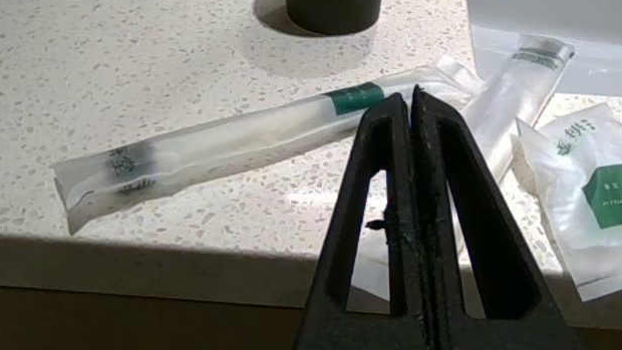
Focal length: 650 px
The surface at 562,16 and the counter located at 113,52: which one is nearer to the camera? The counter located at 113,52 is nearer.
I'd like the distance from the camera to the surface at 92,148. I'd estimate 33.5 cm.
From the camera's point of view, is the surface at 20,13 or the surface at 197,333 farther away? The surface at 20,13 is further away.
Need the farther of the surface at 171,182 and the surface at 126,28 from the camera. The more distant is the surface at 126,28.
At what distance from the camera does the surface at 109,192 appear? Close to 31.1 cm.
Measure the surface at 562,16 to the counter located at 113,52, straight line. Just about 44.2 cm.
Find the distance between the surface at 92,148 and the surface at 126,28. Roughly 11.4 cm in a straight line.
